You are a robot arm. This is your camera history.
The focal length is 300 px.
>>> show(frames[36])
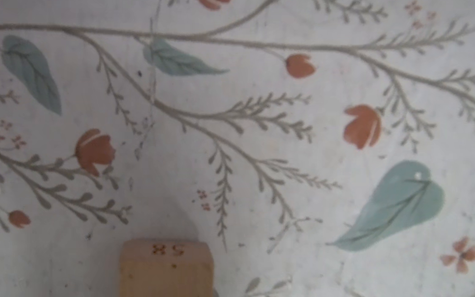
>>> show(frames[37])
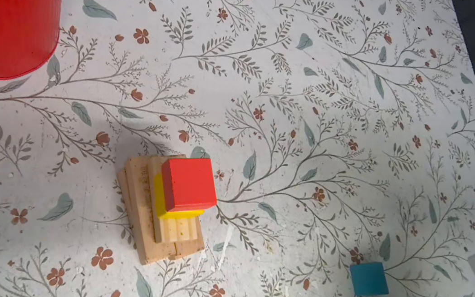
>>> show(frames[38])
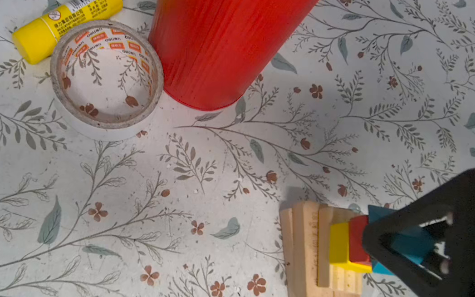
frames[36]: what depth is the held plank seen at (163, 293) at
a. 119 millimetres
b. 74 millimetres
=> b. 74 millimetres
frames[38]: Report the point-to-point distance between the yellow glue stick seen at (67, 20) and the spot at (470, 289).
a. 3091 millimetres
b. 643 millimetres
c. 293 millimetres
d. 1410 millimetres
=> c. 293 millimetres
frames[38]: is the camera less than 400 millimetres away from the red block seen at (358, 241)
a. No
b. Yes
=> b. Yes
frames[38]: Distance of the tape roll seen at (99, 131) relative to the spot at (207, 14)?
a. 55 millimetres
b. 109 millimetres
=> b. 109 millimetres
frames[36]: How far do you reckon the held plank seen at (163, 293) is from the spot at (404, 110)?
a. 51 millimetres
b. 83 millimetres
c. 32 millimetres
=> b. 83 millimetres
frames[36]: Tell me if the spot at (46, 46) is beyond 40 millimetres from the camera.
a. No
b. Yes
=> b. Yes
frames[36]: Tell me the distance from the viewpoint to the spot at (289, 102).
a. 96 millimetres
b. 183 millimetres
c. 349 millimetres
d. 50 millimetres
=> a. 96 millimetres
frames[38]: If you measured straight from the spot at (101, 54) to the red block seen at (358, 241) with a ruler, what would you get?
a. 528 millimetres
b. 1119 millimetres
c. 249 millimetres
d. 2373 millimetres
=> c. 249 millimetres
